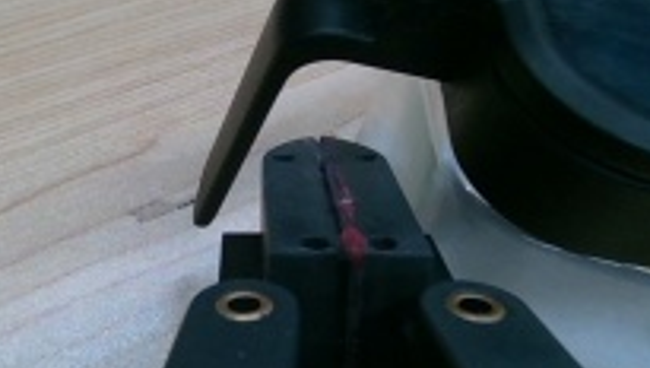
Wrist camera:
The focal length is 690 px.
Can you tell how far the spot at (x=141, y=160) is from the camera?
16.9 centimetres
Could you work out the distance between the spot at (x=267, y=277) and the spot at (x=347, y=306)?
1.0 centimetres
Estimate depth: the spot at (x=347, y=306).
8.1 centimetres
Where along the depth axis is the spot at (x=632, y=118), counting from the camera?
8.5 centimetres
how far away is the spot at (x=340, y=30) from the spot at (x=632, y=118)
3.9 centimetres
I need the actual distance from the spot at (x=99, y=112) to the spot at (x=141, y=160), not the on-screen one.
1.9 centimetres
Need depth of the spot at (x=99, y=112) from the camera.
17.5 centimetres
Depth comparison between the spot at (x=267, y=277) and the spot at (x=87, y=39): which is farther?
the spot at (x=87, y=39)
